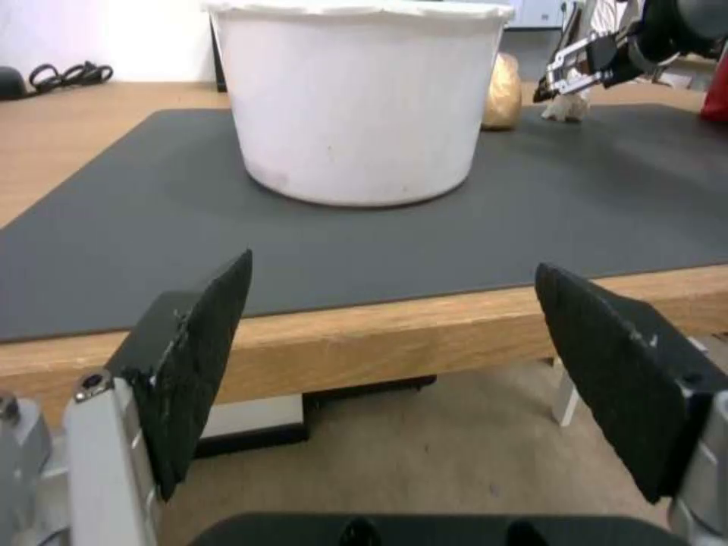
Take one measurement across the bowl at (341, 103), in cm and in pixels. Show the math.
Actual size ≈ 18.2 cm
Opposite edges: (230, 103), (485, 103)
Size in the image = 485 − 230 = 255 px
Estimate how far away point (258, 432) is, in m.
1.063
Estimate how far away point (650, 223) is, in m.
0.250
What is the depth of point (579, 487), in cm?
101.5
